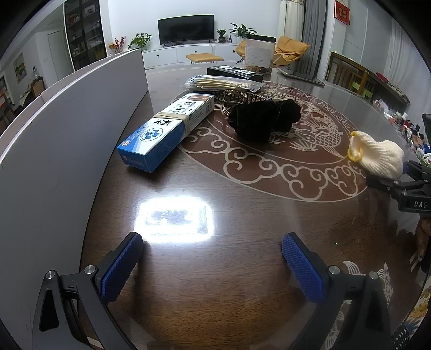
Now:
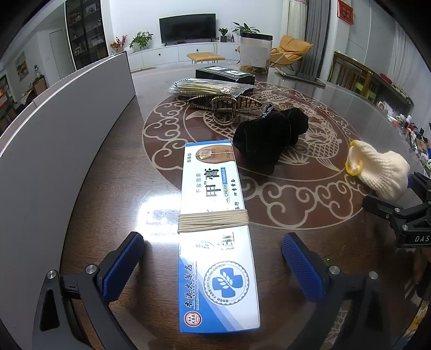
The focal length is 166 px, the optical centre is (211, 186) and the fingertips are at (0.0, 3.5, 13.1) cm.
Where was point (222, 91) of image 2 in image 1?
[240, 86]
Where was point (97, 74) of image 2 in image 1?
[111, 69]
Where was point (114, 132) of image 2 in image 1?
[131, 125]
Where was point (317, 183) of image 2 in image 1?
[326, 166]
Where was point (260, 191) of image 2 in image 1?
[281, 171]
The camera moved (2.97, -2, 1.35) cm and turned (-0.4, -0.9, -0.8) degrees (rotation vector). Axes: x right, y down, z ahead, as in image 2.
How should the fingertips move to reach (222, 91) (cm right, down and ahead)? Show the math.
Same point in image 1: (240, 86)
Lens distortion: too large to triangulate
Depth by eye ~ 18.1 cm
Right of the camera ~ 1.4 cm
Down from the camera ~ -11.9 cm
From the fingertips = (right, down, depth) - fingertips = (1.4, -11.9, 18.1) - (0.0, 3.5, 13.1) = (1.4, -15.4, 5.0) cm
Between the fingers? no
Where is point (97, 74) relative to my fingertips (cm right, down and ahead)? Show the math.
Same point in image 1: (111, 69)
Lens distortion: too large to triangulate
Depth by eye ~ 14.2 cm
Right of the camera ~ -15.1 cm
Down from the camera ~ -14.9 cm
From the fingertips = (right, down, depth) - fingertips = (-15.1, -14.9, 14.2) - (0.0, 3.5, 13.1) = (-15.1, -18.4, 1.1) cm
Between the fingers? no
